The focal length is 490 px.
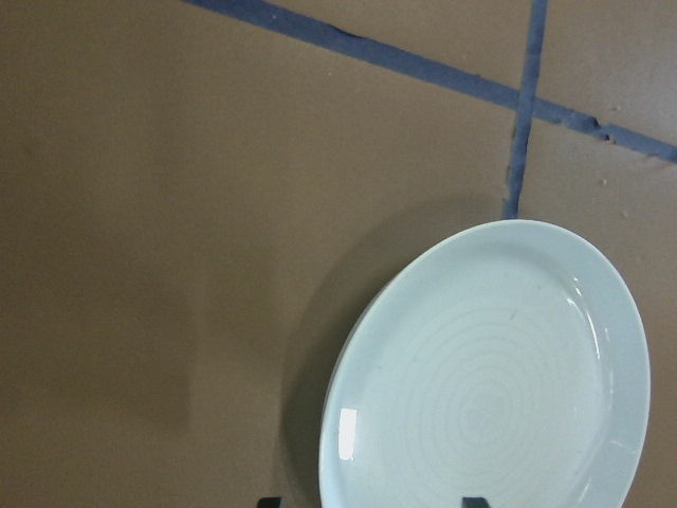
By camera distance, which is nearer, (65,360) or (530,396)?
(65,360)

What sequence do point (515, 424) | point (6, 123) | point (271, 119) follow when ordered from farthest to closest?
point (515, 424)
point (271, 119)
point (6, 123)

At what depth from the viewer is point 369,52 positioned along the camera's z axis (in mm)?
204

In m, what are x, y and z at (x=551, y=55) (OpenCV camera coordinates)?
(0.105, -0.100, 0.243)

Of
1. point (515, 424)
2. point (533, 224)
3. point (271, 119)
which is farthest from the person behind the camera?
point (515, 424)

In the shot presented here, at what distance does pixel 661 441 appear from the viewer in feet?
0.977

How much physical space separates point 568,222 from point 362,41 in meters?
0.141

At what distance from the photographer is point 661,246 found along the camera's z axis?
0.286 meters

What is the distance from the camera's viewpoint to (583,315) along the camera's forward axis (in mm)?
258

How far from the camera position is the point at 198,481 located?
0.612ft

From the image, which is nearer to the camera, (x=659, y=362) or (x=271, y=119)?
(x=271, y=119)

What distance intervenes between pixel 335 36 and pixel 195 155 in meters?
0.075

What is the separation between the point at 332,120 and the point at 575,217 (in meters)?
0.143

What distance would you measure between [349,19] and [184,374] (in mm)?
153

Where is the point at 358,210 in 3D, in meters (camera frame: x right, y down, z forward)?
(0.008, -0.020, 0.206)

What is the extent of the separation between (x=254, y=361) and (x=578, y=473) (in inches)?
7.59

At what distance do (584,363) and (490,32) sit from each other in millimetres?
175

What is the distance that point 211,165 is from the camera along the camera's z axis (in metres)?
0.181

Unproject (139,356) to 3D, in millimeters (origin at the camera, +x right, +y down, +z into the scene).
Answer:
(-71, 35, 175)

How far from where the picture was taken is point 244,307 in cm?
19.0

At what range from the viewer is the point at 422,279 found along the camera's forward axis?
208 mm

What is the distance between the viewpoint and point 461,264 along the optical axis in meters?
0.219

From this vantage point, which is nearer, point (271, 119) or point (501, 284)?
point (271, 119)
